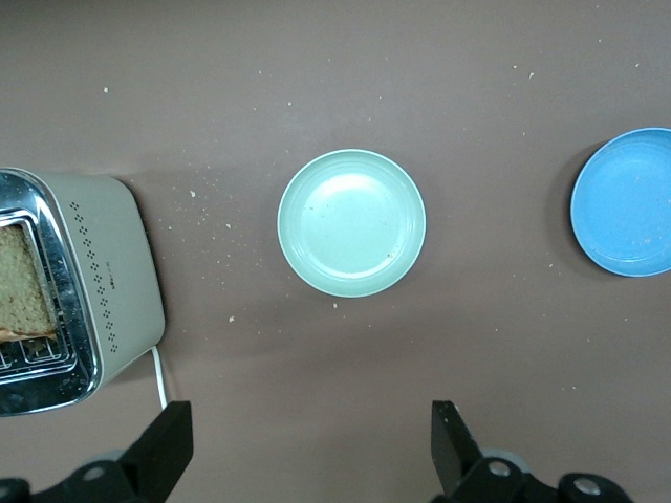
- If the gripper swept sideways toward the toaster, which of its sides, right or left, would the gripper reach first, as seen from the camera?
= right
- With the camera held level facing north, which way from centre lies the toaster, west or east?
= west
